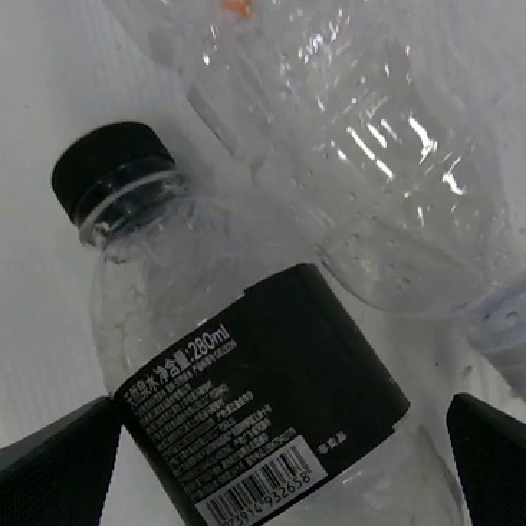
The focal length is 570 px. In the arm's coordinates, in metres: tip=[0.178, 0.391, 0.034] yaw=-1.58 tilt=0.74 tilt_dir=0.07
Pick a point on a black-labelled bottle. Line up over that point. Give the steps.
Black-labelled bottle: pixel (270, 436)
Going straight down, the gripper lands at: (283, 397)
Offset right in the image ≈ 0.001 m
Offset up in the image ≈ 0.001 m
Image right, in the arm's axes = (cos(yaw), sin(yaw)) = (cos(-1.58), sin(-1.58)) = (-0.009, -1.000)
Image up, in the arm's axes = (-sin(yaw), cos(yaw)) = (1.000, -0.009)
Move = offset right · image right + offset up · image up = 0.001 · (-0.009, -1.000) + 0.001 · (1.000, -0.009) = (0.001, -0.001) m
Target = tip + move = (0.178, 0.391) + (0.001, -0.001) = (0.179, 0.390) m
Distance to move = √(0.001² + (-0.001)²) = 0.001 m
Lined up to begin with (within 0.02 m)? 0.001 < 0.02, so yes
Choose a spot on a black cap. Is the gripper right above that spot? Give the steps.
Black cap: pixel (114, 163)
Going straight down, the gripper lands at: (283, 397)
Offset right in the image ≈ -0.042 m
Offset up in the image ≈ 0.061 m
Image right, in the arm's axes = (cos(yaw), sin(yaw)) = (cos(-1.58), sin(-1.58)) = (-0.009, -1.000)
Image up, in the arm's axes = (-sin(yaw), cos(yaw)) = (1.000, -0.009)
Move = offset right · image right + offset up · image up = -0.042 · (-0.009, -1.000) + 0.061 · (1.000, -0.009) = (0.061, 0.041) m
Target = tip + move = (0.178, 0.391) + (0.061, 0.041) = (0.239, 0.432) m
Distance to move = √(0.061² + 0.041²) = 0.073 m
Lined up (within 0.02 m)? 0.073 ≥ 0.02, so no
